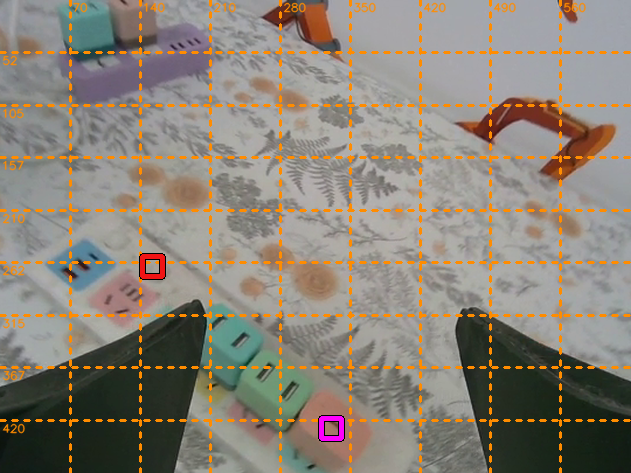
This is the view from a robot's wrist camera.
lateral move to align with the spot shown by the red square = left 13.7 cm
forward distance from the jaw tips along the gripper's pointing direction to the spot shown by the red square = 13.5 cm
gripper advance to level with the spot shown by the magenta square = 1.5 cm
